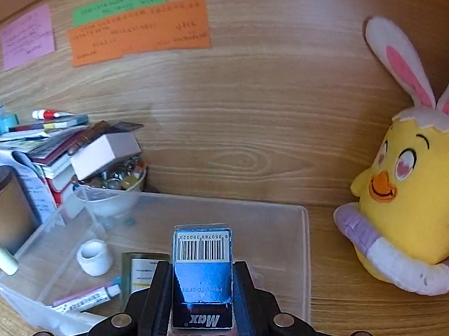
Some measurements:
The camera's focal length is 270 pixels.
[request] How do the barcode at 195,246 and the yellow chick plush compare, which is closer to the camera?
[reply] It looks like the barcode is nearer.
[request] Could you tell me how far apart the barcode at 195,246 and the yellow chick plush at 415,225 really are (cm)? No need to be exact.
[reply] I'd say 18 cm.
